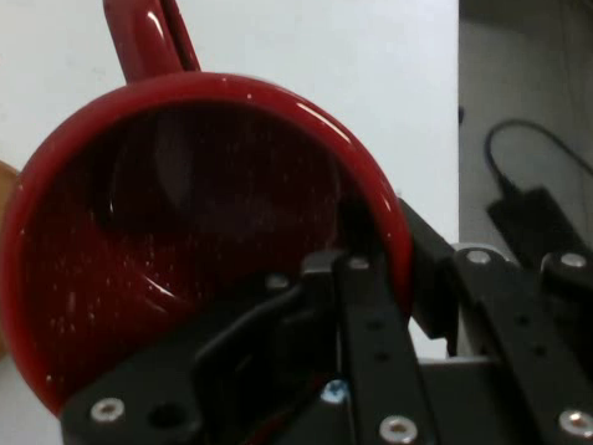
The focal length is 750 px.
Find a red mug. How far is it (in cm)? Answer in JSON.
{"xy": [193, 180], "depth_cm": 22.4}
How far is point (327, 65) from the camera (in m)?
0.568
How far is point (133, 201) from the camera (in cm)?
22.0
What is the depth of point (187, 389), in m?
0.111
